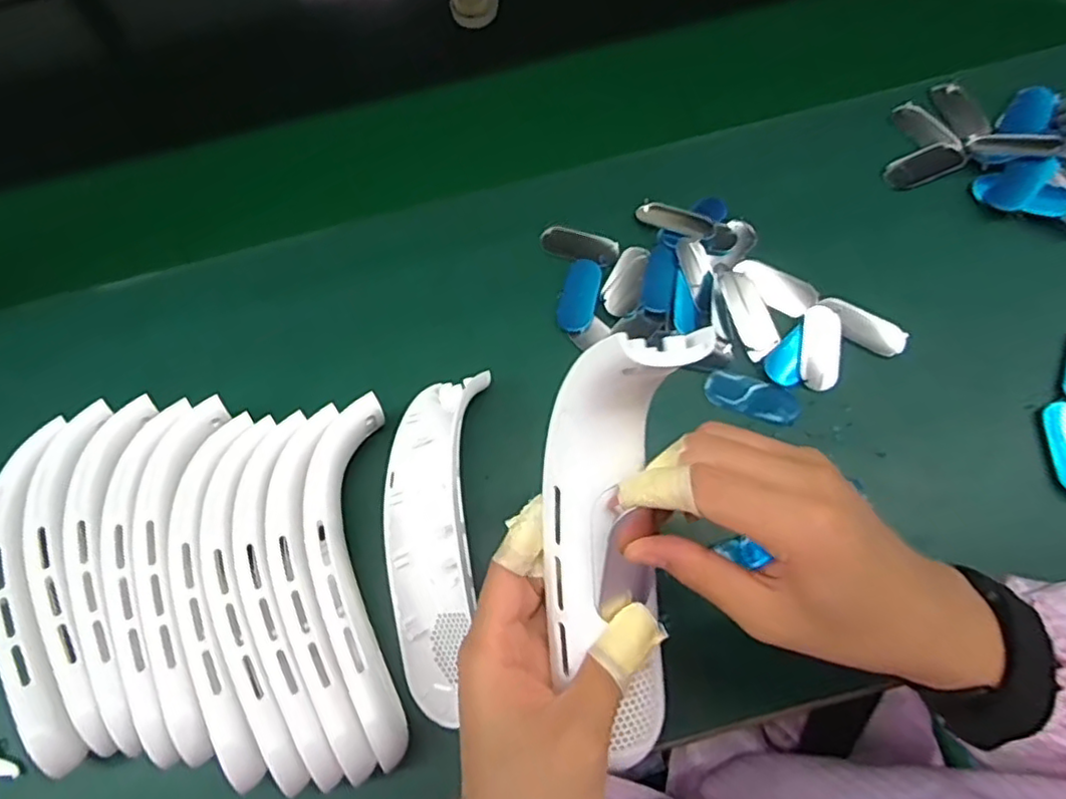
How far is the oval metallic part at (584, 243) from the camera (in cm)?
48.4
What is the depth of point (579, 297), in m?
0.465
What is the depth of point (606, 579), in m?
0.246
